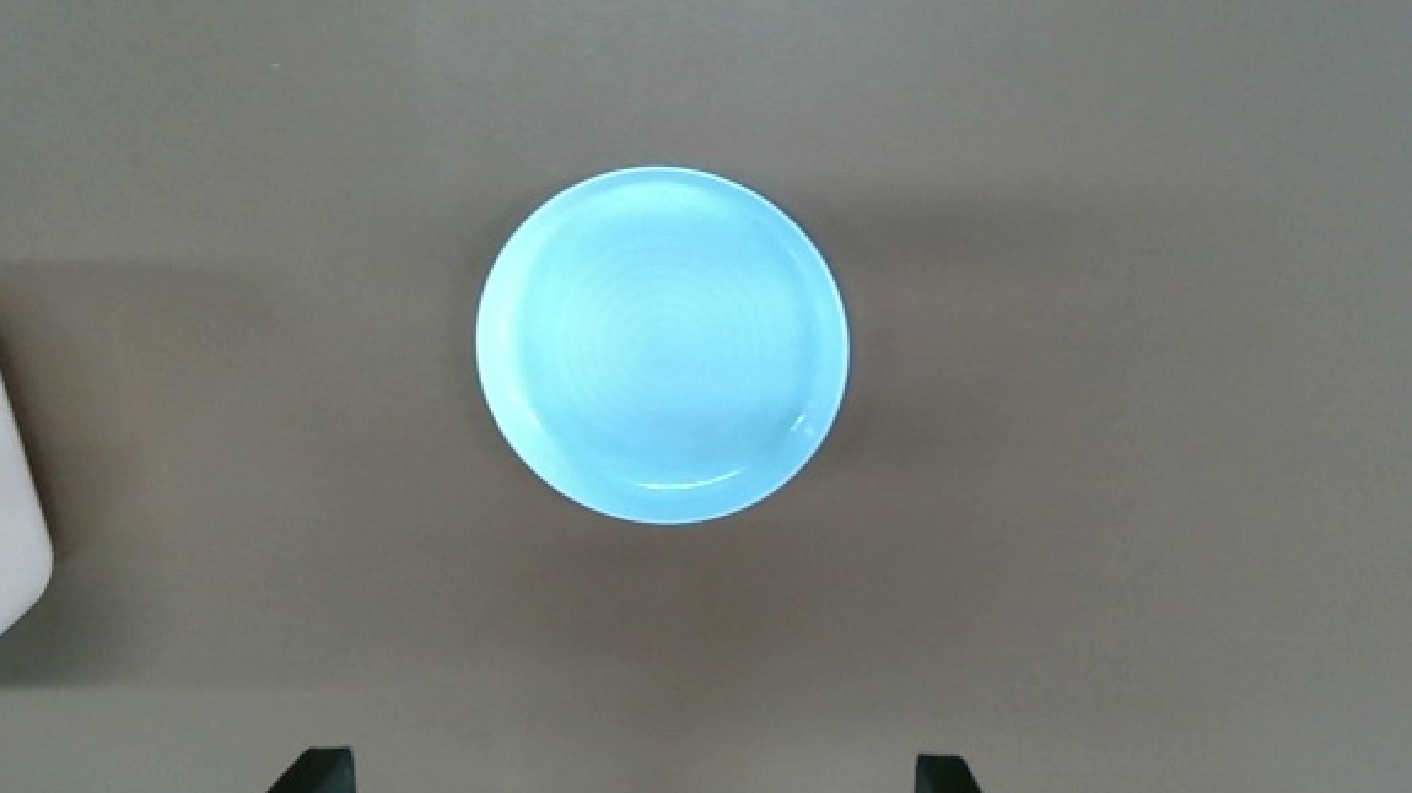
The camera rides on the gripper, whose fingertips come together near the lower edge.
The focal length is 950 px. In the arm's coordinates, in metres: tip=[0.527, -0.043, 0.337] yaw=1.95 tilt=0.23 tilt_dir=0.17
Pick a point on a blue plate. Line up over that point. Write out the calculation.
Blue plate: pixel (661, 317)
Going straight down, the gripper lands at: (711, 326)
Error right in the picture ≈ -0.025 m
Error up in the picture ≈ 0.005 m
Picture right, in the arm's axes = (cos(yaw), sin(yaw)) = (cos(1.95), sin(1.95)) = (-0.370, 0.929)
Picture up, in the arm's axes = (-sin(yaw), cos(yaw)) = (-0.929, -0.370)
Move = error right × picture right + error up × picture up = -0.025 × (-0.370, 0.929) + 0.005 × (-0.929, -0.370) = (0.005, -0.025) m
New position = tip + move = (0.527, -0.043) + (0.005, -0.025) = (0.532, -0.068) m
Length of the move = √(0.005² + (-0.025)²) = 0.025 m
Already lined up (within 0.02 m)? 0.025 ≥ 0.02, so no
